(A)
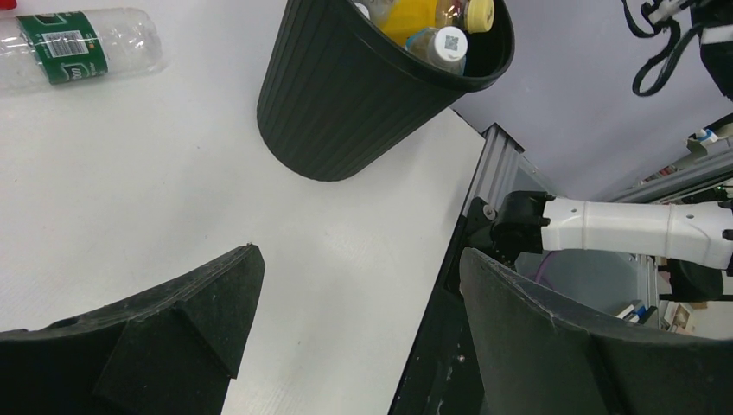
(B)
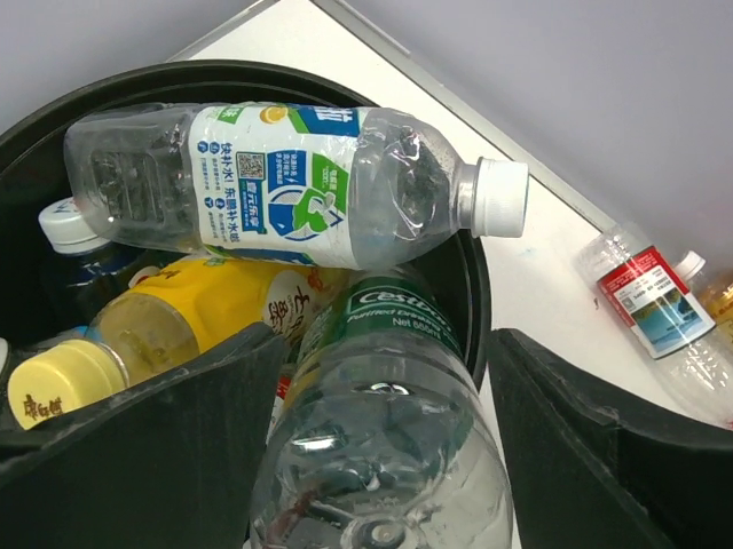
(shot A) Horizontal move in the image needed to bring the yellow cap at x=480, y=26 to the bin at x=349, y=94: left.
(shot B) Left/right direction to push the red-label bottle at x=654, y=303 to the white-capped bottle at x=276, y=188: left.
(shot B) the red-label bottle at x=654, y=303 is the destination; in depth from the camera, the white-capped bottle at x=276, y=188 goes farther
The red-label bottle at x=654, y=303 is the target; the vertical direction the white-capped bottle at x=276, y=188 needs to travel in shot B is down.
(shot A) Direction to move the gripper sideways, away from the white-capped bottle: left.
